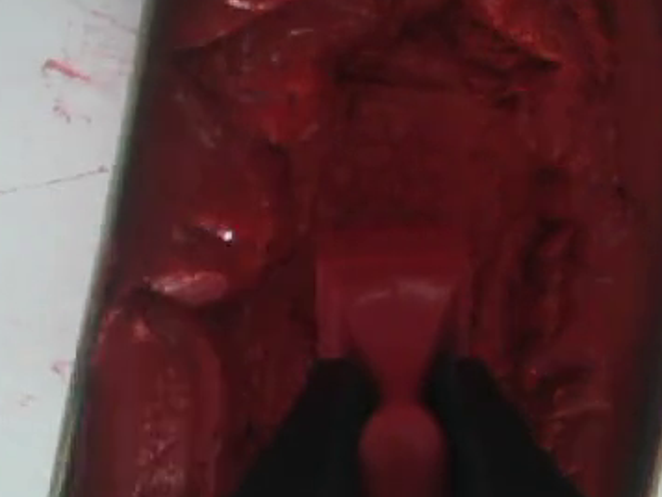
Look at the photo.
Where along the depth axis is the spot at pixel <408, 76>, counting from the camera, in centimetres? About 12.0 cm.
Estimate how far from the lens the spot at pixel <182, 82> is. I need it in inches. About 4.8 in.
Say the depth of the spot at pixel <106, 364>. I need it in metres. About 0.127 m.
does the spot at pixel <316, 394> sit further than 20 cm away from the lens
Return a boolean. False
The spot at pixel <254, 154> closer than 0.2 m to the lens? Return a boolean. True
